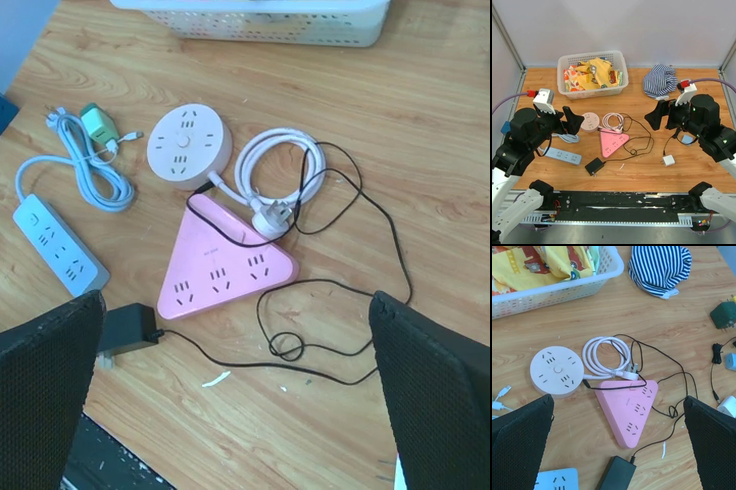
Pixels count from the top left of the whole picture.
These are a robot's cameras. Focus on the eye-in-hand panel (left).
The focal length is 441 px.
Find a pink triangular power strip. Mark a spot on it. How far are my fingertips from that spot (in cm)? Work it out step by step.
Where the fingertips would meet: at (235, 300), depth ≈ 14.9 cm
Pink triangular power strip: at (222, 260), depth ≈ 44.2 cm
Forward = object depth - fingertip depth = 44.2 - 14.9 = 29.3 cm
Right of the fingertips ≈ -2.5 cm
Down from the fingertips ≈ -0.1 cm
Straight-line distance = sqrt(forward^2 + right^2 + down^2) = sqrt(29.3^2 + (-2.5)^2 + (-0.1)^2) = 29.4 cm
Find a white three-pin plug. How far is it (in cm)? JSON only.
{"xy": [271, 218], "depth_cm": 44.8}
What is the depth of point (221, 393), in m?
0.442
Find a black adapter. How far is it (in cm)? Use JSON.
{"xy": [129, 329], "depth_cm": 46.4}
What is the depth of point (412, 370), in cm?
10.7
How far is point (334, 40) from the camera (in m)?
0.488
